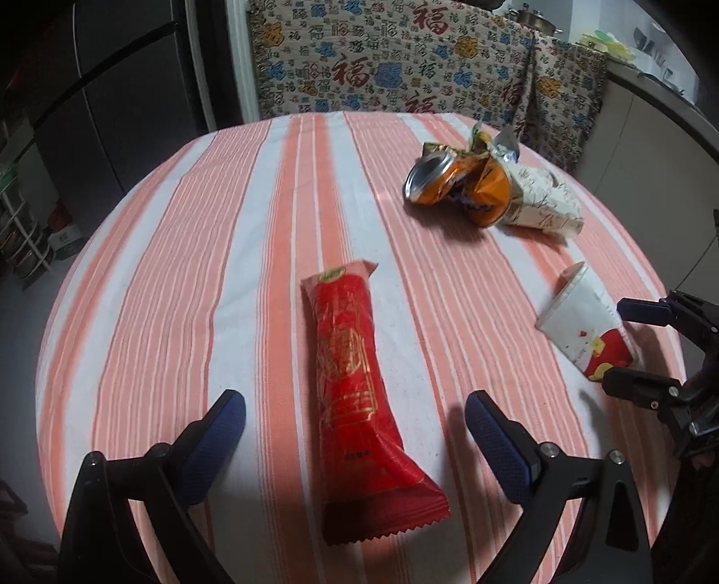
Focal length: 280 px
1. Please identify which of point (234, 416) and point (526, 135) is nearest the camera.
point (234, 416)
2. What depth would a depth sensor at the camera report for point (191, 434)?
7.2 centimetres
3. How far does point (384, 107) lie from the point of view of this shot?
71.9 centimetres
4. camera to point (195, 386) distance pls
11.2 centimetres
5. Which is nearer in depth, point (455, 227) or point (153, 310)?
point (153, 310)
